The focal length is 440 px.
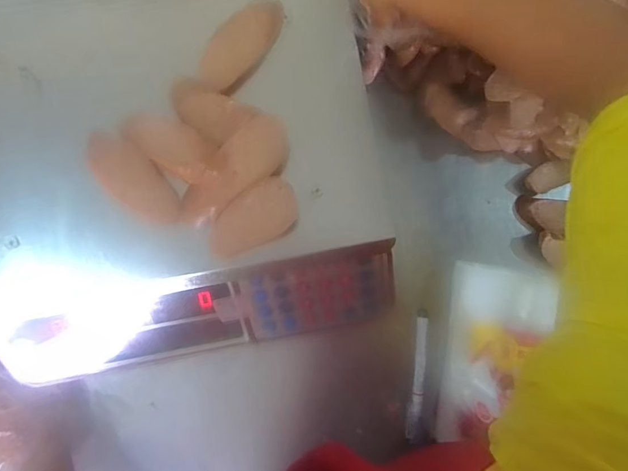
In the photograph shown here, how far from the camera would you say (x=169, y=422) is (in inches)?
18.16

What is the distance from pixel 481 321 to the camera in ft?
1.40

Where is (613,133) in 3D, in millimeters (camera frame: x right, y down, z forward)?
(167, -57, 237)

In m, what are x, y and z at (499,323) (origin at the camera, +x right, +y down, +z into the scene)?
(0.180, 0.085, 0.415)

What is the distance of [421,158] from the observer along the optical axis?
47.8 centimetres

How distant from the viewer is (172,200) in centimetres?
35.5

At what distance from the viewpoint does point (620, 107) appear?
0.782 ft

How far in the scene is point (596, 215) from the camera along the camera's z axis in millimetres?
227

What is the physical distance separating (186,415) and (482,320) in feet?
1.05

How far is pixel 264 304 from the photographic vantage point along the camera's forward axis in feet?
1.29

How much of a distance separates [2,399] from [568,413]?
0.48 m

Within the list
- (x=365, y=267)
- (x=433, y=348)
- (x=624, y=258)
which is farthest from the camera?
(x=433, y=348)

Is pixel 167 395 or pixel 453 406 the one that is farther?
pixel 167 395

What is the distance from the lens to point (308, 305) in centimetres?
40.3

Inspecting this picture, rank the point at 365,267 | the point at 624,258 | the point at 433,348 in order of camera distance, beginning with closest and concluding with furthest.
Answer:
the point at 624,258
the point at 365,267
the point at 433,348

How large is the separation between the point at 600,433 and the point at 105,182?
34.0 centimetres

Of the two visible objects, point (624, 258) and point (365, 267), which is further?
point (365, 267)

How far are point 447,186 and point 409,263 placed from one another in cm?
9.5

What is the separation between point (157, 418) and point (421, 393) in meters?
0.27

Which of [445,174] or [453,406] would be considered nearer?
[453,406]

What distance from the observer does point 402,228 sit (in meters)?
0.47

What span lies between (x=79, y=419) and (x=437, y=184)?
445 millimetres

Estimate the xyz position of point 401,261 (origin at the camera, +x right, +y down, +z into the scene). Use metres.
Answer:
(0.096, 0.028, 0.477)
